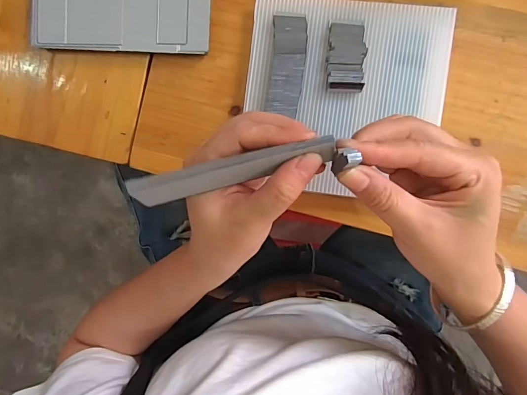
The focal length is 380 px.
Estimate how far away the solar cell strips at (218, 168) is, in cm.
21.7
